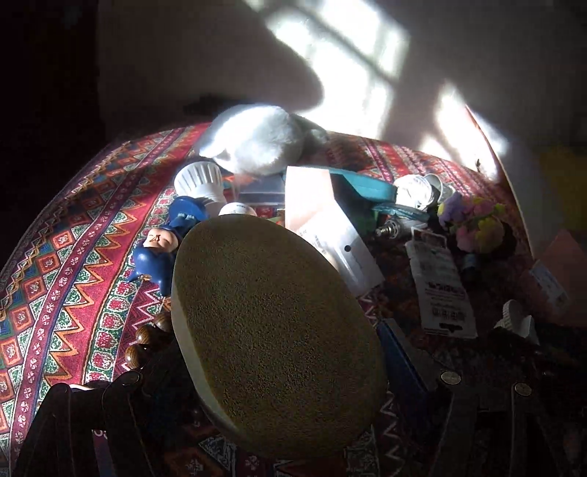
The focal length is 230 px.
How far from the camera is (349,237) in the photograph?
0.177 meters

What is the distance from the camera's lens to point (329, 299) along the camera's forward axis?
0.090m

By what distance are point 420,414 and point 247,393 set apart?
0.060 meters

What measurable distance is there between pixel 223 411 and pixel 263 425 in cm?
1.3

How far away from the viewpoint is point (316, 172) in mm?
238

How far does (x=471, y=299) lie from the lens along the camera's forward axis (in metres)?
0.199

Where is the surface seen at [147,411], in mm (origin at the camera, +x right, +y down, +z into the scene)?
(-51, 59, 54)

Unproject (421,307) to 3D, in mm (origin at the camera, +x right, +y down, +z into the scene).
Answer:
(127, 61, 196)

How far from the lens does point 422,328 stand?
0.593 ft

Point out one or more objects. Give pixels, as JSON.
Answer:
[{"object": "blue figurine", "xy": [157, 249]}, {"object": "oval sponge", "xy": [271, 323]}, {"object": "white plush", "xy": [257, 139]}, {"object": "white bulb", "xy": [200, 180]}]

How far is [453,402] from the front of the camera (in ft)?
0.164

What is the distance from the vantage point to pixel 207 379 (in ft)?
0.193

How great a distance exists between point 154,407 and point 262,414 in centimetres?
4.1

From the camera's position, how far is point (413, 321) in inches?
7.33
